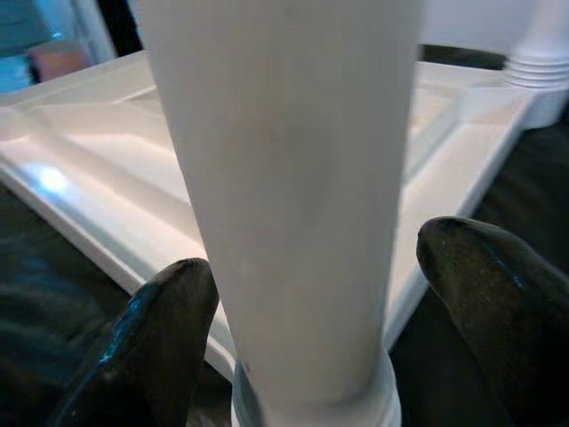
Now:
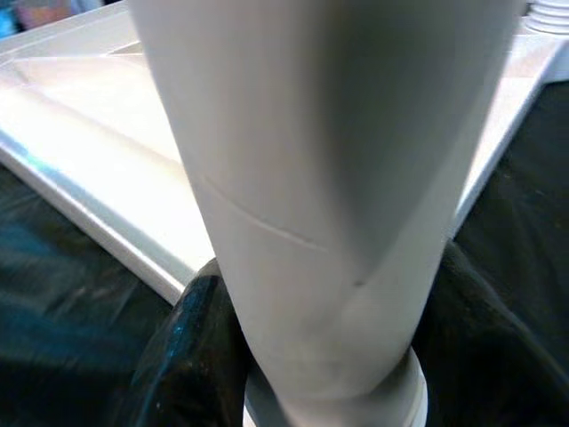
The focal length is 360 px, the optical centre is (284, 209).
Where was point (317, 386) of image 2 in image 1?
[299, 377]
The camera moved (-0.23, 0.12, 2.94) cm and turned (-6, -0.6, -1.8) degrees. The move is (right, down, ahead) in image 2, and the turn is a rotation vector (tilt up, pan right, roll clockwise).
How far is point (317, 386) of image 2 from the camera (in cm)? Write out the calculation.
Same point in image 1: (299, 377)
Lens distortion: small
Corrected for the turn = (299, 377) rotated by (6, 0.6, 1.8) degrees = (298, 334)
Parallax in y = 334 - 386 = -52 px
Pixels from centre = 334 - 209 = 125 px
Depth = (focal length × move down - pixels from centre × move ahead) / parallax = (360 × 0.12 - 125 × 2.94) / (-52) = (43.2 - 367.5) / (-52) = -324.3 / (-52) = 6.2 cm
